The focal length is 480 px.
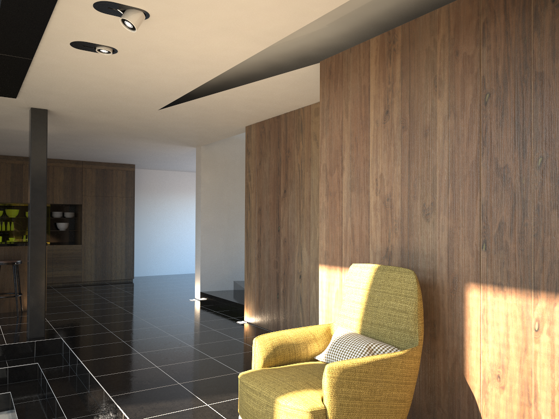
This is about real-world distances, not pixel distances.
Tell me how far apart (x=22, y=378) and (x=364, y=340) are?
163 inches

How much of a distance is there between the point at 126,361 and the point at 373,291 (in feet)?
9.34

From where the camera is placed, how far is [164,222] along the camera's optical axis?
12.5 meters

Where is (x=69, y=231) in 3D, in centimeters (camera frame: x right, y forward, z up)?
(-483, 1115, -36)

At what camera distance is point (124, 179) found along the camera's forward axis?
1105cm

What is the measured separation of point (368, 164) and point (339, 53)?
3.13 feet

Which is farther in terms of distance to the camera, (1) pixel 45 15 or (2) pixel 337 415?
(1) pixel 45 15

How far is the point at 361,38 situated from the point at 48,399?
175 inches

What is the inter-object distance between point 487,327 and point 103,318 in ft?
18.2

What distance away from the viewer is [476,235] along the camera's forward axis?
2.74 m

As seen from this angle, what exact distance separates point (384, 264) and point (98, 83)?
3210 mm

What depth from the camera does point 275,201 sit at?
6.02m

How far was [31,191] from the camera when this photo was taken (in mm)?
5639

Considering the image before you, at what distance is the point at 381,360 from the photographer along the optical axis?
8.20 feet

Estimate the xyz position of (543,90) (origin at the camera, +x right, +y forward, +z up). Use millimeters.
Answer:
(1330, 2435, 633)

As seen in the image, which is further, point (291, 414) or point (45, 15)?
point (45, 15)

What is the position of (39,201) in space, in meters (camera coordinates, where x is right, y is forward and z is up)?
(-2.82, 5.68, 0.17)

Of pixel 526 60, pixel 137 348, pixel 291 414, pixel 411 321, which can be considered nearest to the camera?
pixel 291 414

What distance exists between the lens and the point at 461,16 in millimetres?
2847

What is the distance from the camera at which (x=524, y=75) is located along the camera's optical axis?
8.26 feet

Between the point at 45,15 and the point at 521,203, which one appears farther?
the point at 45,15

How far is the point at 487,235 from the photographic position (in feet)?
8.83

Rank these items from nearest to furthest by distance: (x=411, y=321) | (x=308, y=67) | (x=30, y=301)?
(x=411, y=321) < (x=308, y=67) < (x=30, y=301)
